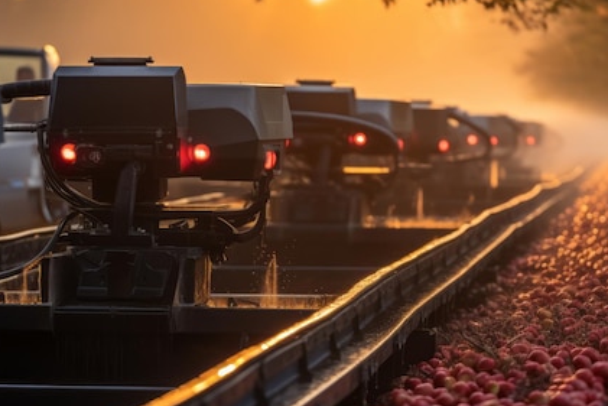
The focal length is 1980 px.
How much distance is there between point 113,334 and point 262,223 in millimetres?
2570

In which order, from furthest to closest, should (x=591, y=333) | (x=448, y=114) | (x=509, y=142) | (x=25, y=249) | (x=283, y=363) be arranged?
(x=509, y=142) → (x=448, y=114) → (x=25, y=249) → (x=591, y=333) → (x=283, y=363)

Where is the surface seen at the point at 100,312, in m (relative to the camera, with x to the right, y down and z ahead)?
(-1.15, 0.62, 11.25)

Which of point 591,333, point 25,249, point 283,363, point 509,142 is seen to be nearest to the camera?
point 283,363

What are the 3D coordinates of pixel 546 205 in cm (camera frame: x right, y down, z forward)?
(400, 5, 3265)

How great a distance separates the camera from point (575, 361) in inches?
414

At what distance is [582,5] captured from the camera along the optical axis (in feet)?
103

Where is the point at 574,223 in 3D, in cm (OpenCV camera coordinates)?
(438, 33, 3210)

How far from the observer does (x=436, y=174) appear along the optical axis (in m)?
38.9

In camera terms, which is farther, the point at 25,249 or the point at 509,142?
the point at 509,142

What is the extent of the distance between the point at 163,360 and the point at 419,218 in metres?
16.1

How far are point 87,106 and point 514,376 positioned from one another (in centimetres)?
324

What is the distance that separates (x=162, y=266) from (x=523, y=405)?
3183 millimetres

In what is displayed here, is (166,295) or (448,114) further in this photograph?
(448,114)

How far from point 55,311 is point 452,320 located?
3.99m

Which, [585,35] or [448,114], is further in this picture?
[585,35]

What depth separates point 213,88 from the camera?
497 inches

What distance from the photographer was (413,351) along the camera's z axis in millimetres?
11297

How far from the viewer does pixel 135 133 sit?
1181cm

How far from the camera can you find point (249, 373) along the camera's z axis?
7920 millimetres

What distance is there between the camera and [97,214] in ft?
41.3

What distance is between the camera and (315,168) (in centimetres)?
2399

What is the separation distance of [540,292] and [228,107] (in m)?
5.15
